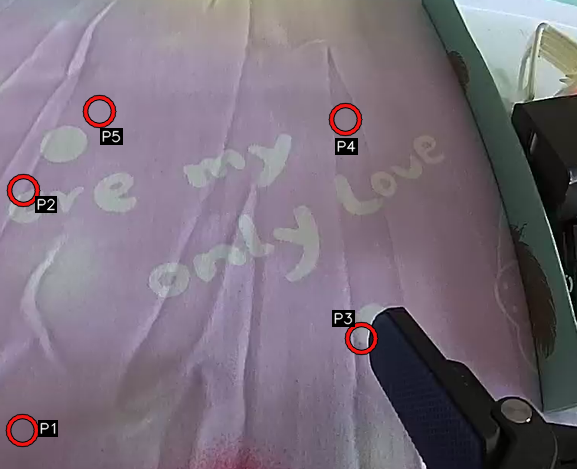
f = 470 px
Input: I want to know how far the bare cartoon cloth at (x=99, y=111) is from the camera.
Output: 17.7 centimeters.
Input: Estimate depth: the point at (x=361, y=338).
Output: 15.4 centimeters.
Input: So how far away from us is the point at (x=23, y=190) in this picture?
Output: 15.5 centimeters.
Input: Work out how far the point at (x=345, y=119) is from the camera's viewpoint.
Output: 19.6 centimeters.
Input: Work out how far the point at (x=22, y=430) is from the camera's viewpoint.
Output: 11.8 centimeters.
